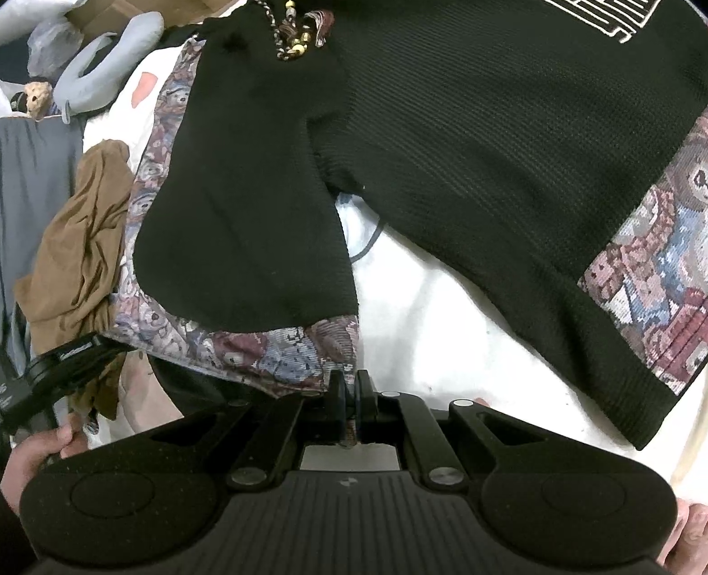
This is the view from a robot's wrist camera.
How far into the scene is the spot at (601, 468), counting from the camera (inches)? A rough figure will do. 2in
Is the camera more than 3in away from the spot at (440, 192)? yes
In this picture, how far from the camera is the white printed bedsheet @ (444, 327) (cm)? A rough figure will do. 16cm
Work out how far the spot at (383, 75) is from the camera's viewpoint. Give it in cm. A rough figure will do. 19cm
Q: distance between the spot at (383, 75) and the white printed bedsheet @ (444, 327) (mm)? 161mm
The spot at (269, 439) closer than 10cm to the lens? yes
